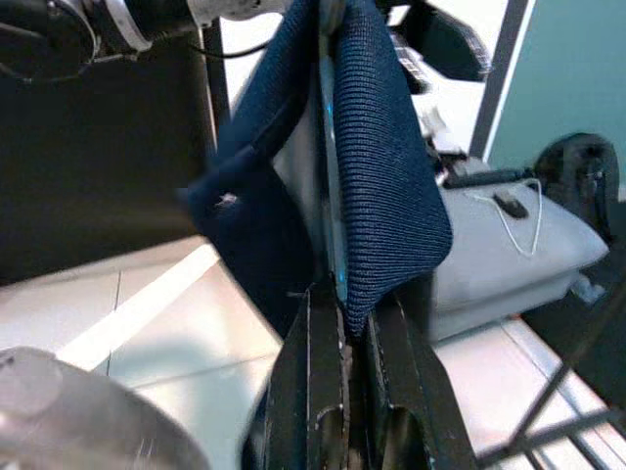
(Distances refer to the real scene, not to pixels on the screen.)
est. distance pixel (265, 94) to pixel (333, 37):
2.9 cm
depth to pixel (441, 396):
6.7 cm
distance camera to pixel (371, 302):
8.0 cm
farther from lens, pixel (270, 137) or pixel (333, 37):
pixel (270, 137)
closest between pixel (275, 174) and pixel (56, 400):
pixel (275, 174)
